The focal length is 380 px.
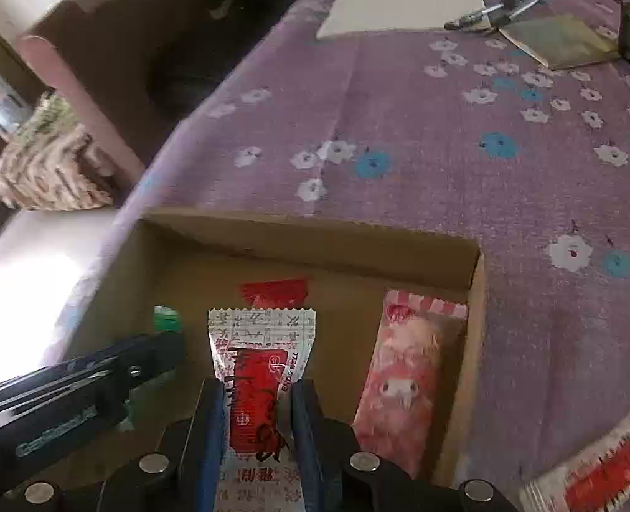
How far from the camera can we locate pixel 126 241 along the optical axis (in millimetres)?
219

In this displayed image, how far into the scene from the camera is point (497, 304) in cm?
17.1

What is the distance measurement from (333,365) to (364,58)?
0.28 meters

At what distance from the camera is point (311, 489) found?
0.07 metres

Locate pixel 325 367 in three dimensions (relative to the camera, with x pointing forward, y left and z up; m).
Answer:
(0.174, -0.006, -0.052)

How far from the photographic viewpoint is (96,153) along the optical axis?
1242 mm

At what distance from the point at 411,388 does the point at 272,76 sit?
30.7 cm

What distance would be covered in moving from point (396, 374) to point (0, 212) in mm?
3070

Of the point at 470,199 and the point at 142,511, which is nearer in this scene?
the point at 142,511

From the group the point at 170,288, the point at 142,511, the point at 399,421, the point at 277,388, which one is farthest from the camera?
the point at 170,288

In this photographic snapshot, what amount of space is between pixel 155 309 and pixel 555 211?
0.24 m

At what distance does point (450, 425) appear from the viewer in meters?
0.13

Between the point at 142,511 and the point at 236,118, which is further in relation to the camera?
the point at 236,118

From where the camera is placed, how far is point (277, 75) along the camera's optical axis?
1.113 feet

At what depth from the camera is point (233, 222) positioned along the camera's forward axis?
0.652 ft

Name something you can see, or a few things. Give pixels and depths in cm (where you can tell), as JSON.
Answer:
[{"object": "small notebook", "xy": [556, 40]}, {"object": "white-and-red snack packet", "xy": [261, 354], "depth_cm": 12.3}, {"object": "pink snack packet", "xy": [410, 379], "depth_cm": 14.6}, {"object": "pen", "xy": [480, 14], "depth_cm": 31.0}, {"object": "white sheet", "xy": [407, 2], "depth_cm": 36.6}]

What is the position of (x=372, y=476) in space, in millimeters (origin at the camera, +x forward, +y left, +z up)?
(71, -14, -46)

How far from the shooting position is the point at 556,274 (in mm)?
169
